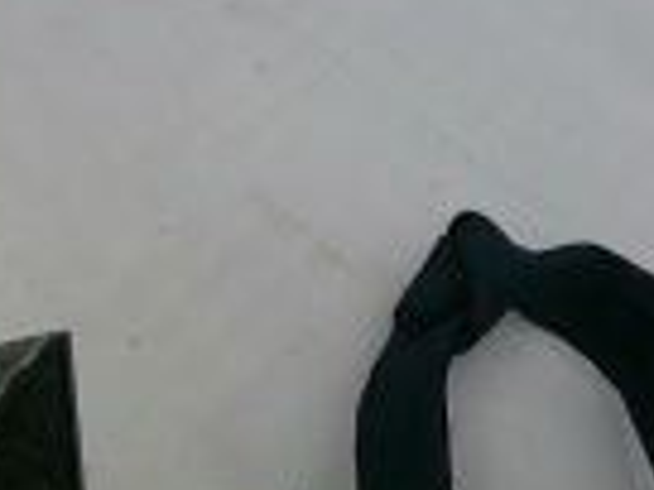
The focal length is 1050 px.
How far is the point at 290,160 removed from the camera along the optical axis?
22.4cm

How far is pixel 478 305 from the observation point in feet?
0.618

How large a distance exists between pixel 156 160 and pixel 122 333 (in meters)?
0.043

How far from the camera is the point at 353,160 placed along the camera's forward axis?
224 mm

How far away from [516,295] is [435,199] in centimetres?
3.3

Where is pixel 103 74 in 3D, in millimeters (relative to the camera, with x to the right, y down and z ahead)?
(-50, -38, 240)

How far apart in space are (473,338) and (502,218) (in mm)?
35

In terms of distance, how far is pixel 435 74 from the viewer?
237 millimetres

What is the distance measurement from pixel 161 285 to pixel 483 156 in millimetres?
73

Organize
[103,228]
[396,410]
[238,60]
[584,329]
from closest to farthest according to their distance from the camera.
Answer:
[396,410], [584,329], [103,228], [238,60]

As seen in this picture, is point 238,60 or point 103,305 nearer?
point 103,305

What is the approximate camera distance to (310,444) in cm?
18.6

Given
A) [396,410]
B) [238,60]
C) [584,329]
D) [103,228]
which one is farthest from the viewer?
[238,60]

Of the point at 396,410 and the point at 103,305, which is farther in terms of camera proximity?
the point at 103,305

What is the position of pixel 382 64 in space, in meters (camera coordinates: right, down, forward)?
(0.012, -0.040, 0.240)

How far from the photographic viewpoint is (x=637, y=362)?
185 mm

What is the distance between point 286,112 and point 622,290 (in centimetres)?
8.5

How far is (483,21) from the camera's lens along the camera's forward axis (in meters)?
0.246

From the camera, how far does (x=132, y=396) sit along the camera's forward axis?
193mm

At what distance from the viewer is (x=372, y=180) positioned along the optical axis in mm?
221

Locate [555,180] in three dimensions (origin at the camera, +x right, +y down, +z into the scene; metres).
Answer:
(0.048, -0.013, 0.220)

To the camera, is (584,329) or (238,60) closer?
(584,329)

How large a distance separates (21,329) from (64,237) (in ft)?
0.073
